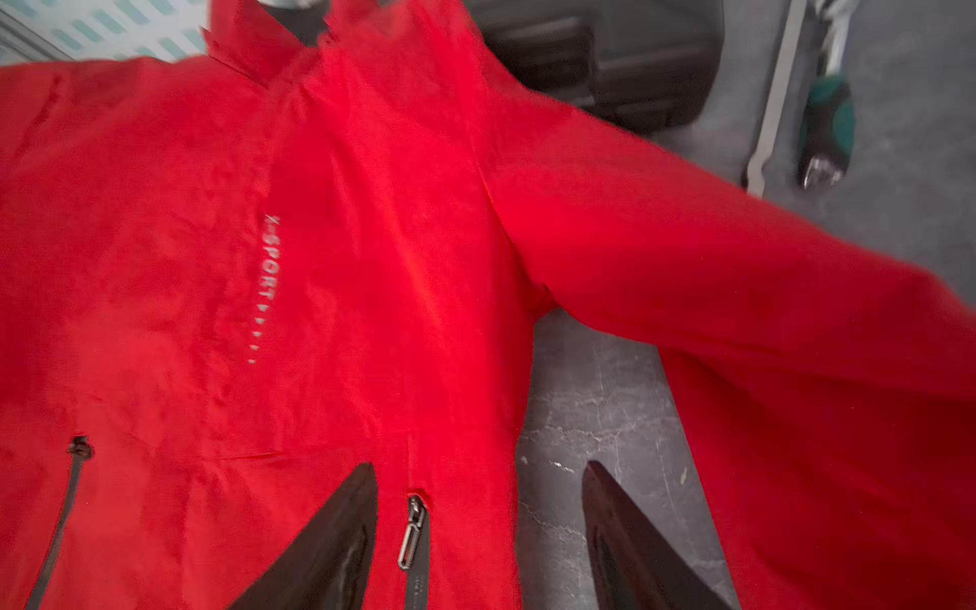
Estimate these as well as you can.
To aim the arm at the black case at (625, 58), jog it 8.6 centimetres to the right and 11.5 centimetres up.
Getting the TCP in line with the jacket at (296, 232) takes 13.4 centimetres to the left and 1.6 centimetres up.
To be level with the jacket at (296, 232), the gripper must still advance 17.5 centimetres.
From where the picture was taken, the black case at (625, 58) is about 20.6 centimetres away.
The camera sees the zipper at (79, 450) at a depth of 27.6 centimetres.
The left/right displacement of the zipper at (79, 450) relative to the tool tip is 32.5 centimetres to the left.
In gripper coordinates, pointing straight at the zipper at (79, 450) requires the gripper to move down.
